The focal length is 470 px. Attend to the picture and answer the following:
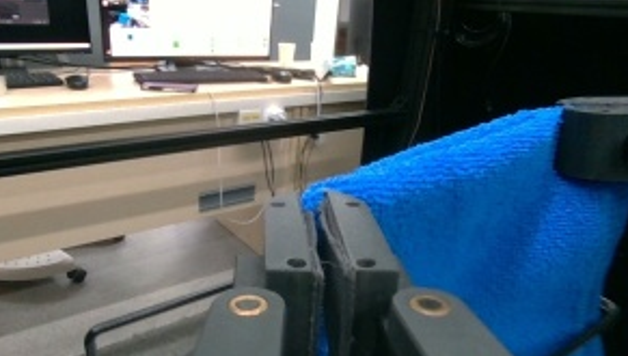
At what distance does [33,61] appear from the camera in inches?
58.08

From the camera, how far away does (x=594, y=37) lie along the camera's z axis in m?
1.215

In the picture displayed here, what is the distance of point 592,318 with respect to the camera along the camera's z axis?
19.8cm

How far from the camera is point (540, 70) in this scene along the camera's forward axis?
1.345 metres

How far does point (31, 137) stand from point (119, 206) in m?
0.332

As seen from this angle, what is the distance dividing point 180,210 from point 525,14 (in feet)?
3.735

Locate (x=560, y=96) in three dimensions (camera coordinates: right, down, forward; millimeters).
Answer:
(639, -212, 1314)

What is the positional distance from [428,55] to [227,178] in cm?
71.8

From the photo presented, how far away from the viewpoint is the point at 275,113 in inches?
59.98

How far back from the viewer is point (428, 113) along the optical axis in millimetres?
1486

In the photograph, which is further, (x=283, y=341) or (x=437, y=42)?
(x=437, y=42)

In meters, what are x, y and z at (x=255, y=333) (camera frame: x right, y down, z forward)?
(-0.008, 0.022, 0.064)

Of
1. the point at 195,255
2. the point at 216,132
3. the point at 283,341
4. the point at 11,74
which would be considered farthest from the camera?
the point at 195,255

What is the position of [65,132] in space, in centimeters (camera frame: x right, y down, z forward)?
(-62.9, -11.6, 113.3)

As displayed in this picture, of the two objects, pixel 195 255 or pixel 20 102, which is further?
pixel 195 255

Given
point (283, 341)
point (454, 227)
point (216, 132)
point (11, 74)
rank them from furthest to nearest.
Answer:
point (11, 74), point (216, 132), point (454, 227), point (283, 341)

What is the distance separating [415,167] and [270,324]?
0.092m

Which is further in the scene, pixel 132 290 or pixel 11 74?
pixel 132 290

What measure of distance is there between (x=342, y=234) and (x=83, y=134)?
4.061ft

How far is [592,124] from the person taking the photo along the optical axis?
0.546 feet

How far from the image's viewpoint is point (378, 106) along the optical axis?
1.483 m

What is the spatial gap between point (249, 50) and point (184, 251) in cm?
86.3

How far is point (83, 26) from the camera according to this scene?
146.1 centimetres
